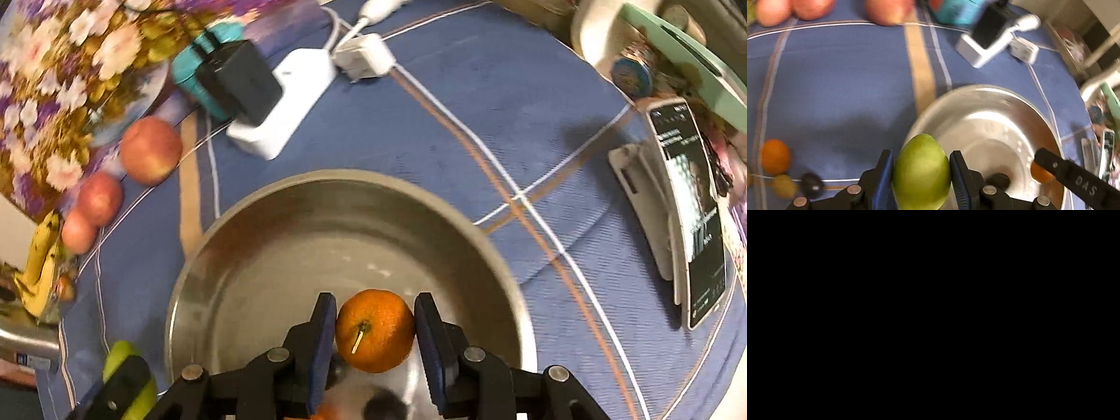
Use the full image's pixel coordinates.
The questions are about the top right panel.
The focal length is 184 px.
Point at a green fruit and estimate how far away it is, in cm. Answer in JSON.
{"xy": [921, 179], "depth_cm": 9.4}
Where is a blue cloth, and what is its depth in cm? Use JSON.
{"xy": [844, 81], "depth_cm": 20.7}
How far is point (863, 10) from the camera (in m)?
0.273
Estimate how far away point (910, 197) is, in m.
0.092
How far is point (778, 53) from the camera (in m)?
0.202
